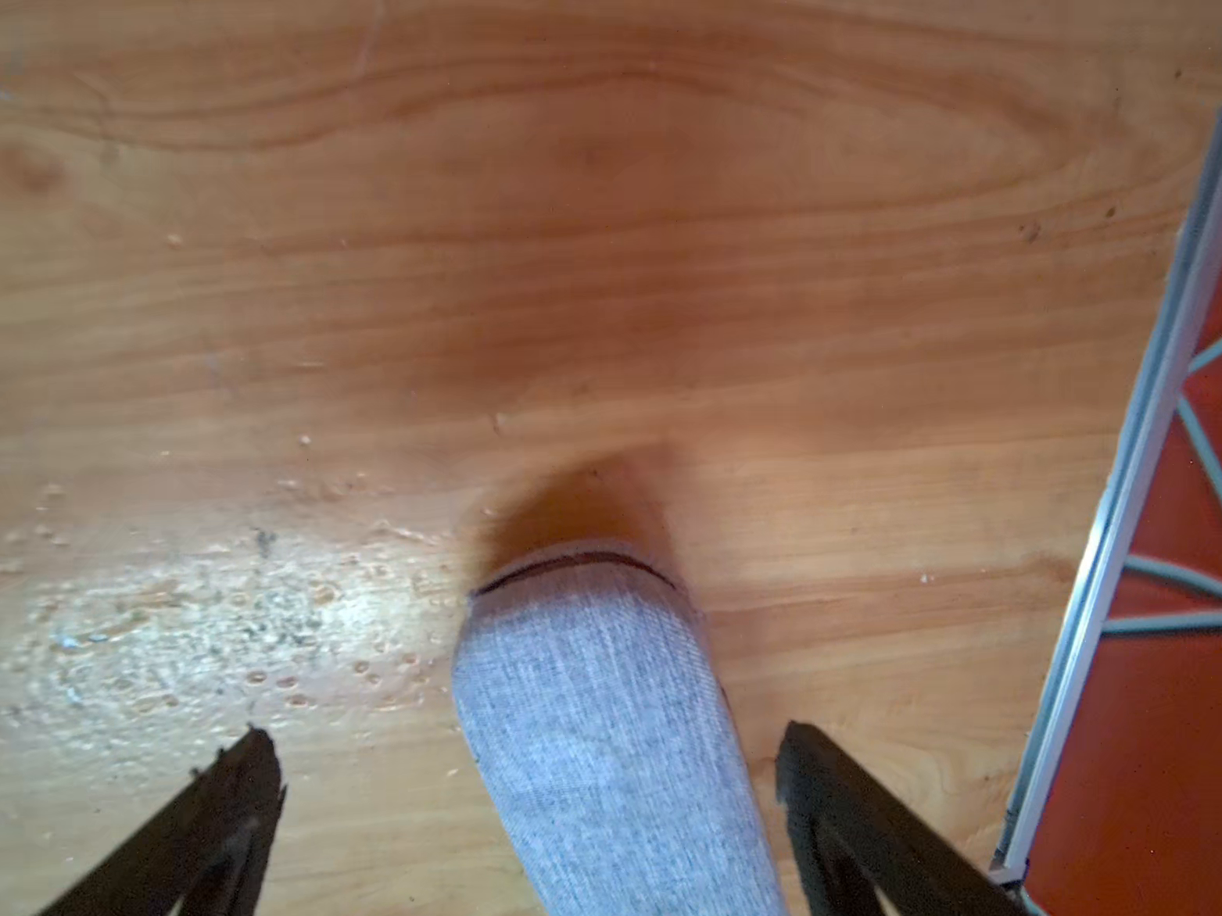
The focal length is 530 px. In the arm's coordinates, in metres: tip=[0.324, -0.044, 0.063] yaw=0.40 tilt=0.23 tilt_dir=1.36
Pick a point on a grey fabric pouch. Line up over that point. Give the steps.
Grey fabric pouch: pixel (610, 731)
Where the gripper would land: (514, 674)
Error right in the picture ~ 0.021 m
Error up in the picture ~ -0.012 m
Picture right, in the arm's axes = (cos(yaw), sin(yaw)) = (cos(0.40), sin(0.40)) = (0.921, 0.389)
Picture up, in the arm's axes = (-sin(yaw), cos(yaw)) = (-0.389, 0.921)
Move = error right * picture right + error up * picture up = 0.021 * (0.921, 0.389) + (-0.012) * (-0.389, 0.921) = (0.024, -0.003) m
Goal = tip + move = (0.324, -0.044) + (0.024, -0.003) = (0.348, -0.047) m
Length of the move = sqrt(0.024**2 + (-0.003)**2) = 0.024 m
Lined up before the move (within 0.02 m)? 0.024 >= 0.02, so no
